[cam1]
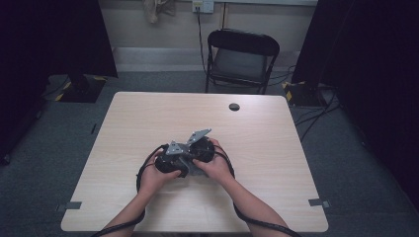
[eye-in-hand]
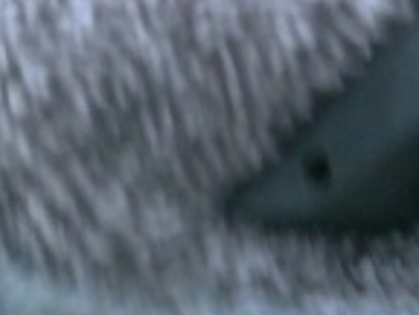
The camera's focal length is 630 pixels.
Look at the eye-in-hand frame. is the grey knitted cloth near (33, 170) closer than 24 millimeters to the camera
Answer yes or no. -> No
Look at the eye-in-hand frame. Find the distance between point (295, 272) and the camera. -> 60 millimeters
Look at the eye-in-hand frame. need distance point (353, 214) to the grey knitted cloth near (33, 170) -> 27 millimeters
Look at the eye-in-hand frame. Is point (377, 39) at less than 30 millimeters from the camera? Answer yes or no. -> No
